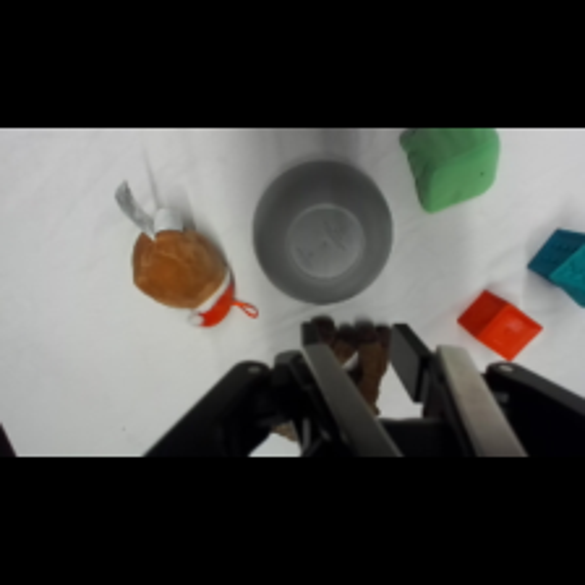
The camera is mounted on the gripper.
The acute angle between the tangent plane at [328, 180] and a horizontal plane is 44 degrees.
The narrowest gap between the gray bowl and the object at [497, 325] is 0.135 meters.
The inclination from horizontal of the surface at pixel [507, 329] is 3 degrees.
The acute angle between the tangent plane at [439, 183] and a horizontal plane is 27 degrees.
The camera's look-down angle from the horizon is 74 degrees.
